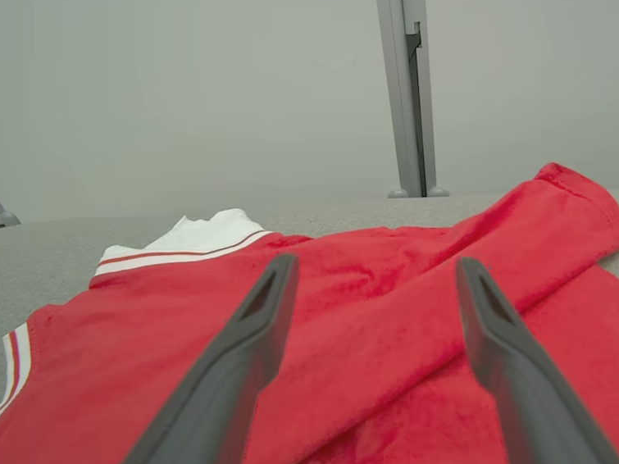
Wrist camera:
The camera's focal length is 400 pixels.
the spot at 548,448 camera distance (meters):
0.054
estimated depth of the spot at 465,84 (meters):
0.573
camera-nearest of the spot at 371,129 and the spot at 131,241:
spot at 131,241
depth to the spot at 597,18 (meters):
0.469
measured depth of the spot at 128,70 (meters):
0.757
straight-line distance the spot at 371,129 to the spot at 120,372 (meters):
0.536
